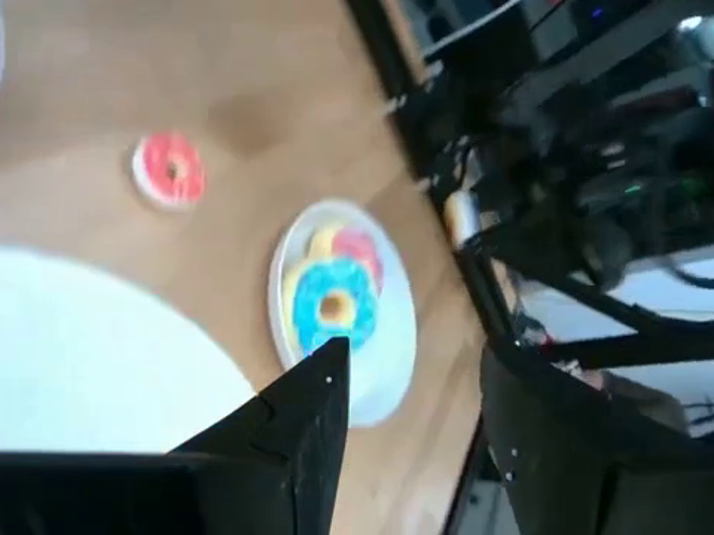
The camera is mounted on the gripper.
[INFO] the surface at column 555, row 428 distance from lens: 63 mm.
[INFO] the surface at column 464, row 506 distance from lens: 544 mm.
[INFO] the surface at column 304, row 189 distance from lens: 435 mm.
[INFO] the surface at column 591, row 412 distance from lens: 67 mm.
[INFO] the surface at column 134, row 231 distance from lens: 288 mm.
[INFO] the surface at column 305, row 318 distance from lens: 353 mm.
